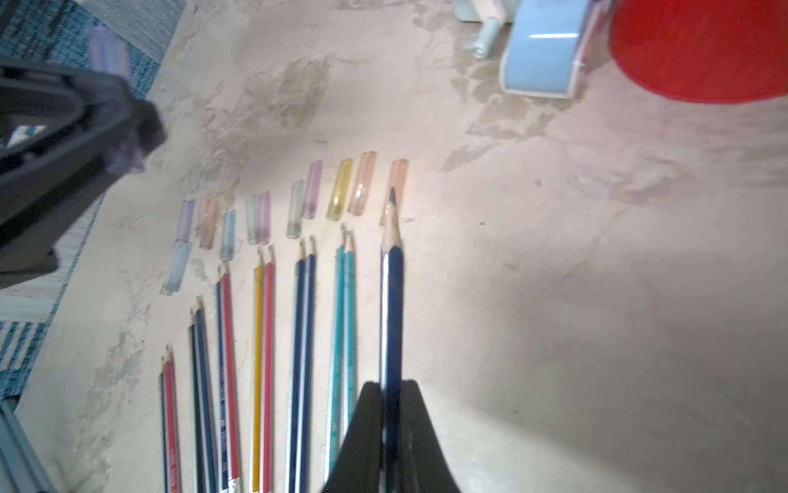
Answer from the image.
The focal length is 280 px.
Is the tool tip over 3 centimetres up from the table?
Yes
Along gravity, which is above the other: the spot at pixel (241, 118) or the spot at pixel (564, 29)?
The spot at pixel (564, 29)
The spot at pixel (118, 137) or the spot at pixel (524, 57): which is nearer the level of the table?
The spot at pixel (524, 57)
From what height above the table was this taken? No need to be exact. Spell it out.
Seventeen centimetres
